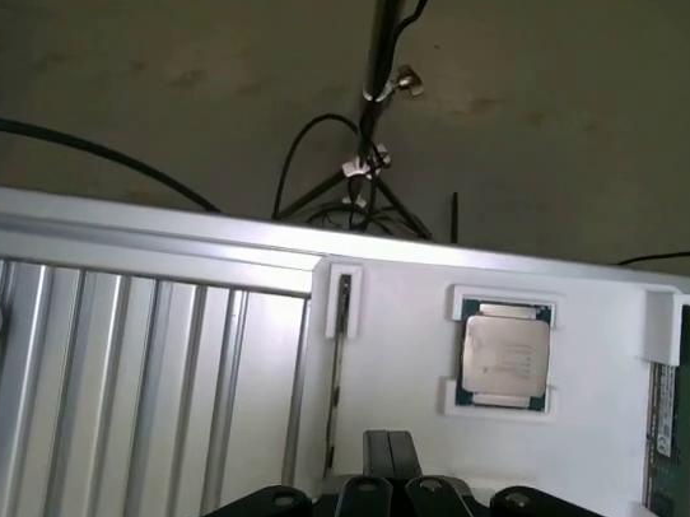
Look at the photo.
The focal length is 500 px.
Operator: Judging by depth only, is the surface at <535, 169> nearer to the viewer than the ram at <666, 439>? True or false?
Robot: False.
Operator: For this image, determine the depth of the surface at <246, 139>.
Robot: Approx. 45.1 inches.
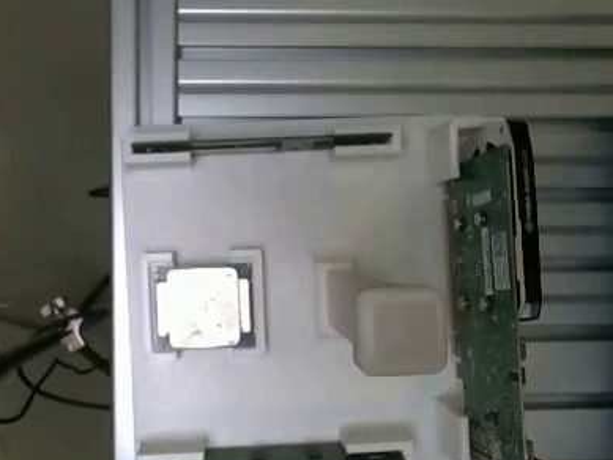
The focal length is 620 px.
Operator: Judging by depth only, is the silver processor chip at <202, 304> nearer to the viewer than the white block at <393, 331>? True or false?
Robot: False.
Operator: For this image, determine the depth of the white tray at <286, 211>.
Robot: Approx. 13.6 inches.
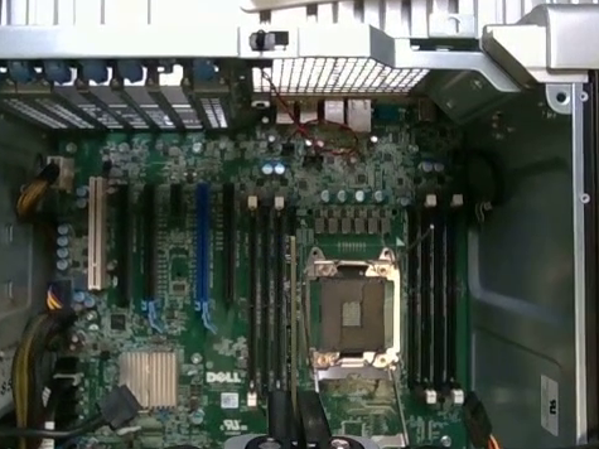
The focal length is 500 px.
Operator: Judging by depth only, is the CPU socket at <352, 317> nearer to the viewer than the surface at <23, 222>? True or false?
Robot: False.
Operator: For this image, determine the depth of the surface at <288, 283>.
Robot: Approx. 15.3 inches.
